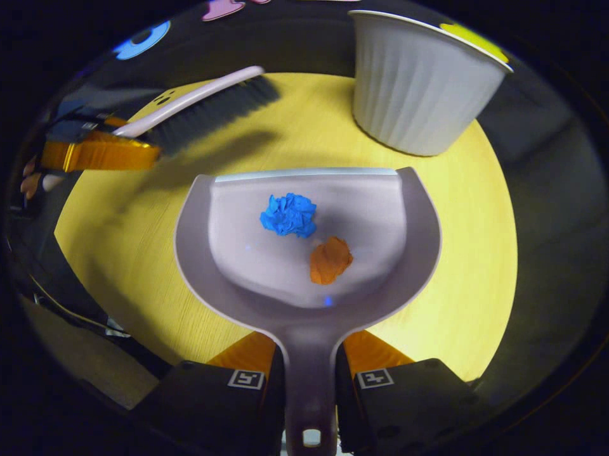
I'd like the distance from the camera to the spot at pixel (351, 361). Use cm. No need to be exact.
Close to 8 cm.

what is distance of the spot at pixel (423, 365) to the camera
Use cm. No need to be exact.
I'd estimate 6 cm.

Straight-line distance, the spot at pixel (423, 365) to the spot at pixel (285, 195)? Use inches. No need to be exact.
Estimated: 7 in.

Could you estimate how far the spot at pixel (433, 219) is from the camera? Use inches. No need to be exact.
5 in from the camera.

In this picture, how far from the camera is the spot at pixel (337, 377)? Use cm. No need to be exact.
The depth is 7 cm.

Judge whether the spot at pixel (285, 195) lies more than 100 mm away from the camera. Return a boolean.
True

